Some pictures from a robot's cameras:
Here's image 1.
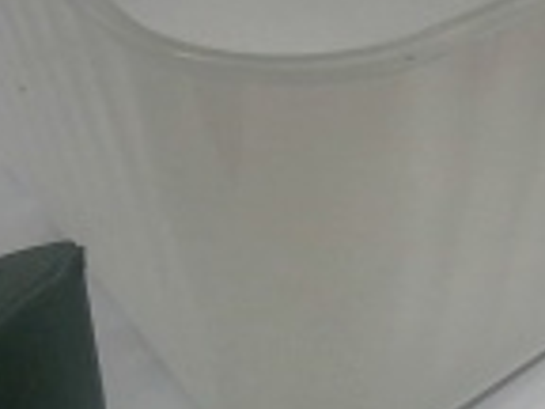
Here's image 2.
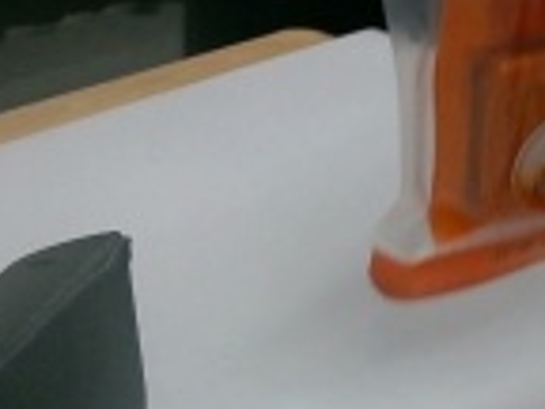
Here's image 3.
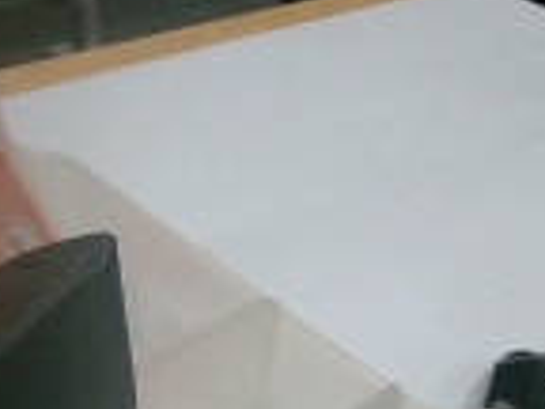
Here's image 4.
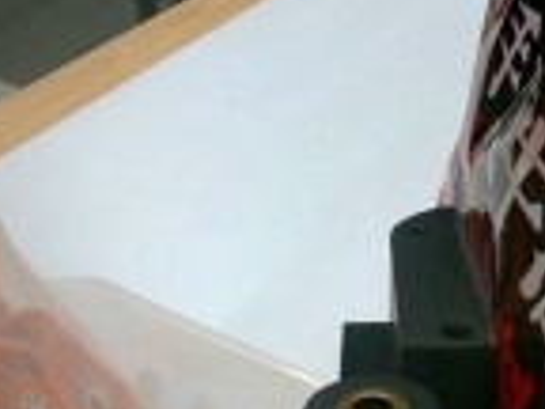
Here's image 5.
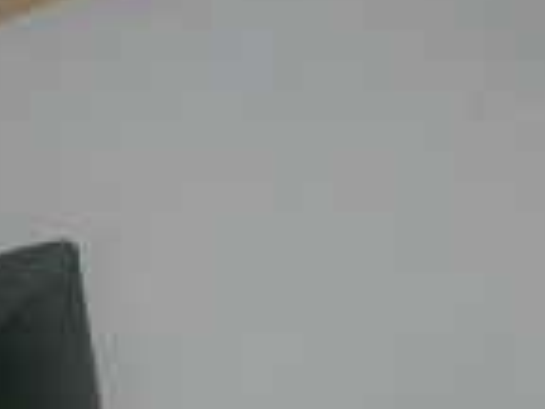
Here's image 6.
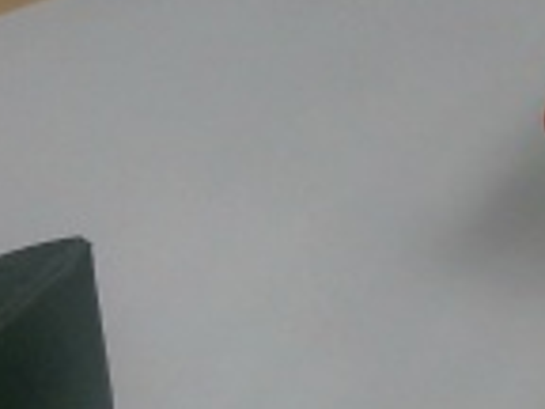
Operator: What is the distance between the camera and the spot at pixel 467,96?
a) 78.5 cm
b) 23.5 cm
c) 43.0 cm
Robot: c
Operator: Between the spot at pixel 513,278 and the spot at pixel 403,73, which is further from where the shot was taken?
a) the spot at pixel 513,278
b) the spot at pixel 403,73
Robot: b
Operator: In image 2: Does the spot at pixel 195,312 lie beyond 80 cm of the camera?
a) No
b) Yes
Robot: a
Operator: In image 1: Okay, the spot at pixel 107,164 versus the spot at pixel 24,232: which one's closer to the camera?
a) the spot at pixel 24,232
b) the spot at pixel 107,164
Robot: b
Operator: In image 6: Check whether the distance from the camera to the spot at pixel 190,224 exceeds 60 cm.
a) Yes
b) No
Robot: b
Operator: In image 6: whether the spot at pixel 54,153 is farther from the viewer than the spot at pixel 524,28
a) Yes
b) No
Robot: b
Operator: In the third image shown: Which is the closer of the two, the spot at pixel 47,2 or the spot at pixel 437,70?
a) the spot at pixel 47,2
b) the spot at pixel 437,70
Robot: b
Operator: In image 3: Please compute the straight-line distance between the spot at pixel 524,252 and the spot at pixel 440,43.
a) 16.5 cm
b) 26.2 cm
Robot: b
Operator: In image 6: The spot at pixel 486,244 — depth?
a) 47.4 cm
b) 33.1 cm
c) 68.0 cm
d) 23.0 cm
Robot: b
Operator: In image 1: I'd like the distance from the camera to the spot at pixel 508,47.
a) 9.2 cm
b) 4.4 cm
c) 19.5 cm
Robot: a
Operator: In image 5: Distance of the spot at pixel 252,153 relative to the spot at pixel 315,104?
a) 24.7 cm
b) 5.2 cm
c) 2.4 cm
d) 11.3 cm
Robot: b
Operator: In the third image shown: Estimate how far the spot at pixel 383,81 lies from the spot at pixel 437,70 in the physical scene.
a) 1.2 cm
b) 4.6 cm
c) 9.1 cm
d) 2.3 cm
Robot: b
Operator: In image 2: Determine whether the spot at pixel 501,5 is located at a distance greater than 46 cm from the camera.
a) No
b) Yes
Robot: a
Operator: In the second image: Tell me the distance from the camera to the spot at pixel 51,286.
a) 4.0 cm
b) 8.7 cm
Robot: b
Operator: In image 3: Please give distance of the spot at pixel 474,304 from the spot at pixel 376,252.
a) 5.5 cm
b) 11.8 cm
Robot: a
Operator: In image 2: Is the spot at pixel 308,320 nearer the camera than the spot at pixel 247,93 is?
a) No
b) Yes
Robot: b
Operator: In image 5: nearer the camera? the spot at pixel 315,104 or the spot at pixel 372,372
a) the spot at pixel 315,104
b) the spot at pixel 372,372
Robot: b
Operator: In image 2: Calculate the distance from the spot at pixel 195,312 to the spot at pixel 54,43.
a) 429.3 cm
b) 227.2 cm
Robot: b
